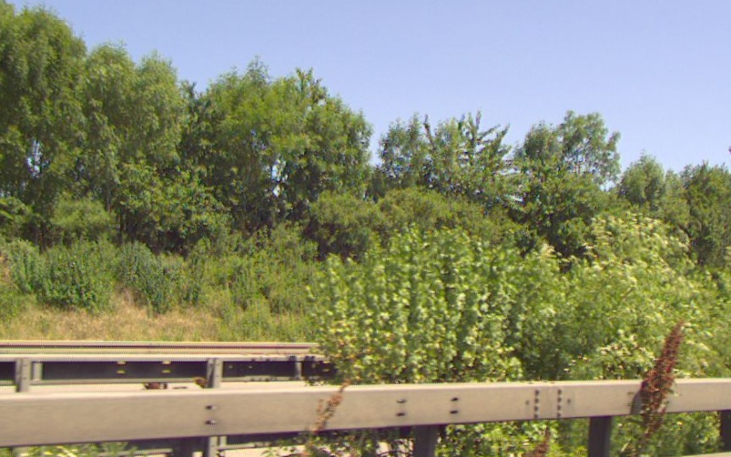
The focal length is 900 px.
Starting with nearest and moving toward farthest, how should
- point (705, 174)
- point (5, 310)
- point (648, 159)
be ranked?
point (5, 310) → point (648, 159) → point (705, 174)

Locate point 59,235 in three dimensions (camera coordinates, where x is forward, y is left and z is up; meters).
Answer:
(29.70, 10.39, -0.21)

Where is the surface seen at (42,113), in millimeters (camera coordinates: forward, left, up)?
(28786, 10538, 3600)

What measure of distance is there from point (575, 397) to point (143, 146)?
33648 millimetres

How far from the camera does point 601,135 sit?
149 ft

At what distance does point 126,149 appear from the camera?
32078mm

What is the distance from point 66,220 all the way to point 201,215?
5010 mm

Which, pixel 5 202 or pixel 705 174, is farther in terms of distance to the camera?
pixel 705 174

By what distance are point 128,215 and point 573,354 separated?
27093 mm

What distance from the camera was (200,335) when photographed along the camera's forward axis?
2797cm

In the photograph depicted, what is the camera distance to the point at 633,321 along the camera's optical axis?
7.06 metres

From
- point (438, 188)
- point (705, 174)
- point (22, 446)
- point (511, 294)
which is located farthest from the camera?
point (705, 174)

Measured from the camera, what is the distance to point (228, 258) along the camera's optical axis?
32.2m

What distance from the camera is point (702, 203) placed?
168 ft

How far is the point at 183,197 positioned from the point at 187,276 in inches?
152

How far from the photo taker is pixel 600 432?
633 centimetres

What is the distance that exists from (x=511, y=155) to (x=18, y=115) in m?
23.8

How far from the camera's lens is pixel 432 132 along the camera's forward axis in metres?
42.7

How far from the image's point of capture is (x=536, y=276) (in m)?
7.46

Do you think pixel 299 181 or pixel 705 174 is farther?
pixel 705 174

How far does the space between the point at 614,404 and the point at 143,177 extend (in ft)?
93.1

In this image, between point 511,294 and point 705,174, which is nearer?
point 511,294

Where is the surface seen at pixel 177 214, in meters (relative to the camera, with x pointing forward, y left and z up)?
(32.30, 6.86, 0.49)
